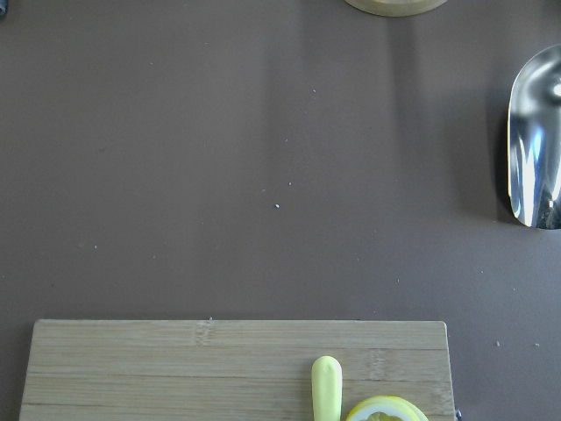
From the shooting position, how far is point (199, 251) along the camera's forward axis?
1.167 ft

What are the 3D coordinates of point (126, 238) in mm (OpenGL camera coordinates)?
(-139, -26, -365)

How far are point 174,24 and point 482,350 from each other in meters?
0.421

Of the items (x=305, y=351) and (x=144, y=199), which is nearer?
(x=305, y=351)

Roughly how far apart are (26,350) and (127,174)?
17.3 centimetres

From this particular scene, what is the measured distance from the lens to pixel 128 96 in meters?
0.406

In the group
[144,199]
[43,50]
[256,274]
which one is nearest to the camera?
[256,274]

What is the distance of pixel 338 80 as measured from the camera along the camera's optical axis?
391 mm

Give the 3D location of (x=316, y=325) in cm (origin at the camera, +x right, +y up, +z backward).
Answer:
(2.7, -9.0, -31.5)

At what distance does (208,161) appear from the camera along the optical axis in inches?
14.93

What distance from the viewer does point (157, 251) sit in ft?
1.178

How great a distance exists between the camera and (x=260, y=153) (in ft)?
1.237

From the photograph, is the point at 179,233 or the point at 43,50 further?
the point at 43,50

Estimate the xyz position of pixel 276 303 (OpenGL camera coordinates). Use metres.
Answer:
(-0.004, -0.078, -0.337)

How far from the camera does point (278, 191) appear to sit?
0.365 m

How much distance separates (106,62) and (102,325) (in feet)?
0.870

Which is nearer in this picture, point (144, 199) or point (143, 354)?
point (143, 354)

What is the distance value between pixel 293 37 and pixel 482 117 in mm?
197

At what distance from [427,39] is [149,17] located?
288mm

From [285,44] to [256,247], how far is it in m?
0.209

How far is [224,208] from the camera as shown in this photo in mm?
365

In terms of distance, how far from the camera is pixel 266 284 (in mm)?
342

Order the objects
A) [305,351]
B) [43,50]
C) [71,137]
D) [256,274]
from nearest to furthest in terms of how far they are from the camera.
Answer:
[305,351] → [256,274] → [71,137] → [43,50]
